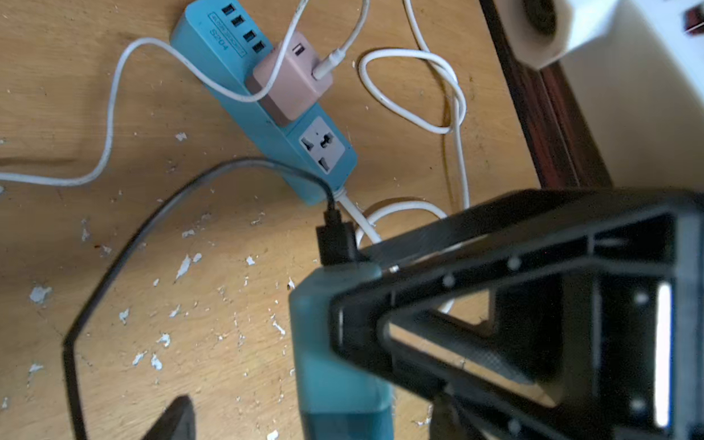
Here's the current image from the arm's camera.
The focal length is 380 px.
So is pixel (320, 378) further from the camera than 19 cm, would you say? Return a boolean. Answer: False
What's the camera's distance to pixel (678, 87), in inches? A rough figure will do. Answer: Roughly 4 in from the viewpoint.
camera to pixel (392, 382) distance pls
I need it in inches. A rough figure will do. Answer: Depth: 4 in.
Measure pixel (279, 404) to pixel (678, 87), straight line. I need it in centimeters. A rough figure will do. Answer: Approximately 24 cm.
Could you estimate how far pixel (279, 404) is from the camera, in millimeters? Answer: It's about 251 mm away.
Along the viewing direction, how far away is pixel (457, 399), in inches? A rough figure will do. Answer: Looks like 4 in.
